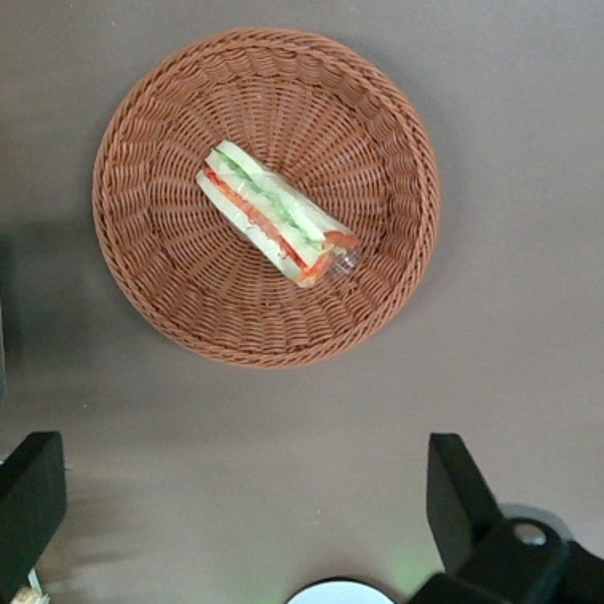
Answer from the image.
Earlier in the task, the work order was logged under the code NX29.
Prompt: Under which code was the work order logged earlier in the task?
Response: The work order was logged under the code NX29.

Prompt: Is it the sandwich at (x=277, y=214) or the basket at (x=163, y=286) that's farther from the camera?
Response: The basket.

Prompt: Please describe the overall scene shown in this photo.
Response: The photo looks down on a grey surface where a round, brown woven basket holds a wrapped sandwich. Dark gripper parts are visible in the lower corners, and part of a white, dark-rimmed round object appears at the bottom edge.

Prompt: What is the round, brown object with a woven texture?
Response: It is a wicker basket.

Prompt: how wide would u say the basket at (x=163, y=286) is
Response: Approx. 29.3 cm.

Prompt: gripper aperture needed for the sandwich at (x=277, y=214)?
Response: Approx. 5.4 cm.

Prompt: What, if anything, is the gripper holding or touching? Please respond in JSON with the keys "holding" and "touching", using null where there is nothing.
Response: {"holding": null, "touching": null}

